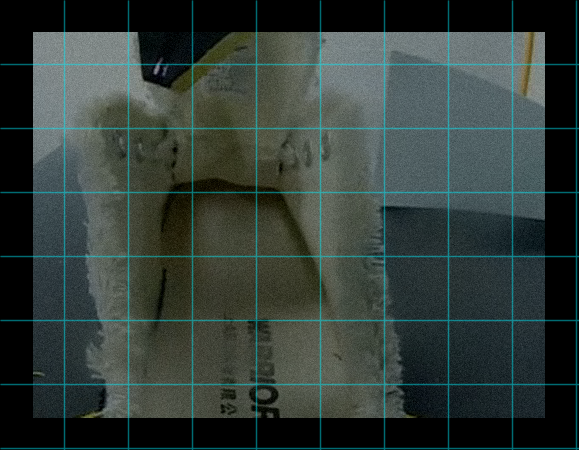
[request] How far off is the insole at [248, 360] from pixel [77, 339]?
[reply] Pixel [77, 339] and the insole at [248, 360] are 3.4 inches apart.
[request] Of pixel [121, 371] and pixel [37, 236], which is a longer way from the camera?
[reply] As for pixel [121, 371] and pixel [37, 236], the farther away is pixel [37, 236].
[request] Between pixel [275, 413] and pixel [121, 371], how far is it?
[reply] Pixel [121, 371] and pixel [275, 413] sit about 2.0 inches from each other.
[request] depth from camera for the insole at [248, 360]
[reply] The scene depth at the insole at [248, 360] is 4.5 inches.
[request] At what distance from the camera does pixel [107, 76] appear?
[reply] The z-distance from the camera to pixel [107, 76] is 47.4 inches.
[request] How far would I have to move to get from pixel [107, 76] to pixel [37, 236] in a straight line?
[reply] Straight-line distance, pixel [107, 76] to pixel [37, 236]: 49.8 inches.
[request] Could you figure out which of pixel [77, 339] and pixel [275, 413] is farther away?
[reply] Of pixel [77, 339] and pixel [275, 413], the camera is farther from pixel [77, 339].
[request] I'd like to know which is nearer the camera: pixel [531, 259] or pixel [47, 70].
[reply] In this photo, of pixel [531, 259] and pixel [47, 70], the one closer to the camera is pixel [531, 259].
